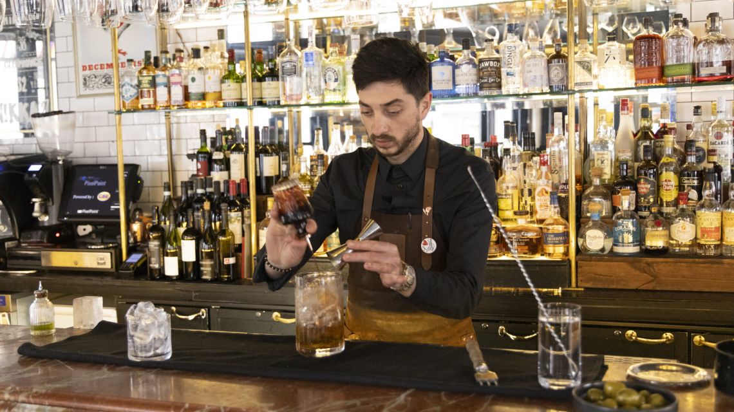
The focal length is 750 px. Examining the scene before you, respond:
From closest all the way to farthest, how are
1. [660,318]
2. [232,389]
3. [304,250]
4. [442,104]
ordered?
[232,389], [304,250], [660,318], [442,104]

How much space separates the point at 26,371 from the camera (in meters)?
1.95

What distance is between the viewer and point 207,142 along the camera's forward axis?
4.34 m

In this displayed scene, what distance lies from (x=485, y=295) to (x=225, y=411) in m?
1.90

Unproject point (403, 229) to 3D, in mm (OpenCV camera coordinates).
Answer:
(121, 78, 2471)

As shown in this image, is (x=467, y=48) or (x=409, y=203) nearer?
(x=409, y=203)

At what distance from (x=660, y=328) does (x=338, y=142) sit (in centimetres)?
189

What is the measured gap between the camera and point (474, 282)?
7.25 ft

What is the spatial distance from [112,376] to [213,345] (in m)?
0.30

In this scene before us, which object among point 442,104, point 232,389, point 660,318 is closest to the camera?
point 232,389

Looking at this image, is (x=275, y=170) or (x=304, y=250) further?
(x=275, y=170)

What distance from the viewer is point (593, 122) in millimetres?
3639

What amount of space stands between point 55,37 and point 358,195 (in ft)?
9.74

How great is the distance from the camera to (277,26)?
13.8 ft

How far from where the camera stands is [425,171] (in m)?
2.50

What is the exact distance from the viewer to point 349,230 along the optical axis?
2627 mm

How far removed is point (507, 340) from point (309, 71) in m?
1.64

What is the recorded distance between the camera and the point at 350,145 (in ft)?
13.1

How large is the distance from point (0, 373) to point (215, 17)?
1.51 metres

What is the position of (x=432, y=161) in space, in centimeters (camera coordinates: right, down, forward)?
(22, -15, 250)

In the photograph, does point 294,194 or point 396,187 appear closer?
point 294,194

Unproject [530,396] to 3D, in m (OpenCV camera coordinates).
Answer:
(0.36, 0.42, 1.62)

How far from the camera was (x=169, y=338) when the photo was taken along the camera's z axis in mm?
1969
